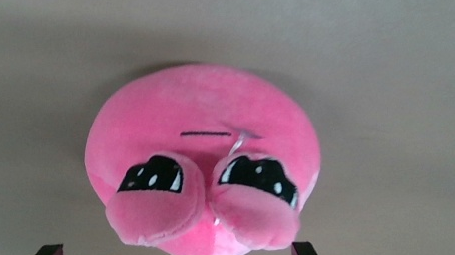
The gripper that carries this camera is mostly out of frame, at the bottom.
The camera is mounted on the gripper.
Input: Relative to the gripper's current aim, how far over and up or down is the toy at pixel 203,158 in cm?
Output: 1.1 cm to the right, 1.9 cm up
